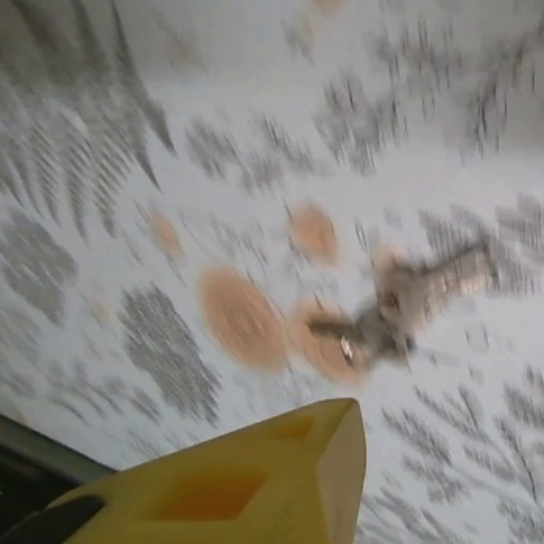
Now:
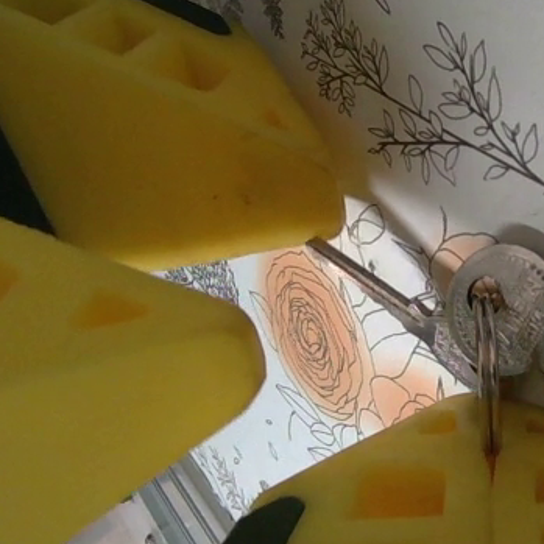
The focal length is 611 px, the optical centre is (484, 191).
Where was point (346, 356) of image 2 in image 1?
[268, 322]
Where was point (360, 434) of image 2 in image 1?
[292, 369]
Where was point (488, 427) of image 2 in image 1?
on the gripper
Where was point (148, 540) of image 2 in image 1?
out of view
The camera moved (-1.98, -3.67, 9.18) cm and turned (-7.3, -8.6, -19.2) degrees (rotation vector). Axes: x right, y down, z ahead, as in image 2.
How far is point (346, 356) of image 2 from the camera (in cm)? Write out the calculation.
Same point in image 1: (268, 322)
Lens distortion: small
With the camera's turn undone = (268, 322) rotated by (7.3, 8.6, 19.2) degrees = (351, 181)
Parallax in y = 181 - 356 = -175 px
Pixels from centre = 181 - 191 = -10 px
Depth = (focal length · move down - pixels from centre · move ahead) / parallax = (611 · (-3.67) - (-10) · 9.18) / (-175) = (-2242.37 - (-91.8)) / (-175) = -2150.57 / (-175) = 12.3 cm
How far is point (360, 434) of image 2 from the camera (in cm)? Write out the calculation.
Same point in image 1: (292, 369)
Lens distortion: small
With the camera's turn undone = (292, 369) rotated by (7.3, 8.6, 19.2) degrees = (359, 230)
Parallax in y = 230 - 434 = -204 px
Pixels from centre = 230 - 191 = 39 px
Depth = (focal length · move down - pixels from centre · move ahead) / parallax = (611 · (-3.67) - 39 · 9.18) / (-204) = (-2242.37 - 358.02) / (-204) = -2600.39 / (-204) = 12.7 cm
